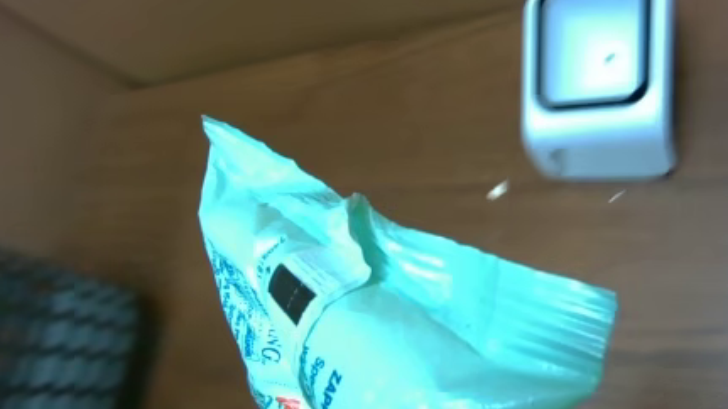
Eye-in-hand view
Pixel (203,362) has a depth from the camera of 58 centimeters.
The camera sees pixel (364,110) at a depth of 55 centimeters.
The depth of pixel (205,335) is 59 centimeters.
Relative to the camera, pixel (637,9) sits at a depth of 32 centimeters.
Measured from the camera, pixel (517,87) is 45 centimeters away.
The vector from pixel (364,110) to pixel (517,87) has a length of 16 centimeters.
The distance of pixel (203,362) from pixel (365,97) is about 32 centimeters.
